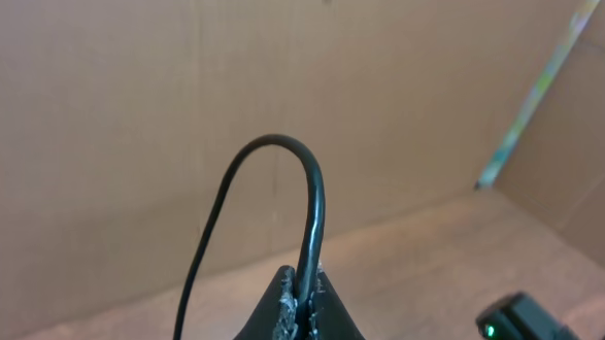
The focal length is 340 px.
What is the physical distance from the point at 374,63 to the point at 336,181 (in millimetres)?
251

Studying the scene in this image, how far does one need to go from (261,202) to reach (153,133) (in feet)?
0.79

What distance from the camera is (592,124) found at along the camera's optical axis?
0.80m

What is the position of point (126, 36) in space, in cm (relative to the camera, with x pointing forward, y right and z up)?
(38.9, -20.6, 15.7)

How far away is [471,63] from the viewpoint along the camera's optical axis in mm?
697

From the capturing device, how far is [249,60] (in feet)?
1.55

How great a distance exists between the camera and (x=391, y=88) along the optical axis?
2.067ft

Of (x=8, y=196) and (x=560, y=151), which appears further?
(x=560, y=151)

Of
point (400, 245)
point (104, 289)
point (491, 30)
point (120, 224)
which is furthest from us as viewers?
point (400, 245)

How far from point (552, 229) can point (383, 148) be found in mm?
599

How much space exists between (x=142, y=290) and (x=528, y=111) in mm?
1048

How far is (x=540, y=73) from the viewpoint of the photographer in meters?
0.85

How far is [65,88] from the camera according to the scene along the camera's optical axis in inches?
15.35

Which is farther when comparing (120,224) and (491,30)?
(491,30)

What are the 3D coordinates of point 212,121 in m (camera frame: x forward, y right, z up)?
(0.499, -0.133, 0.073)

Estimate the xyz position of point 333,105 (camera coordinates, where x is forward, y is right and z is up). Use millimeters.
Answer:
(587, 54, 113)

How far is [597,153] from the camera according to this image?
2.632 ft

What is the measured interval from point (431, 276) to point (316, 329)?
0.77 m

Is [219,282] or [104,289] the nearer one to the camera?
[104,289]

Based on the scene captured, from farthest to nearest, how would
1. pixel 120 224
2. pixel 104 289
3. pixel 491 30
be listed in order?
pixel 491 30 > pixel 104 289 > pixel 120 224

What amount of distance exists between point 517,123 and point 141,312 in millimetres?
1037

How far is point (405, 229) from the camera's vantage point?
2.803ft

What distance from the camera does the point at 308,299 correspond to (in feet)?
0.26
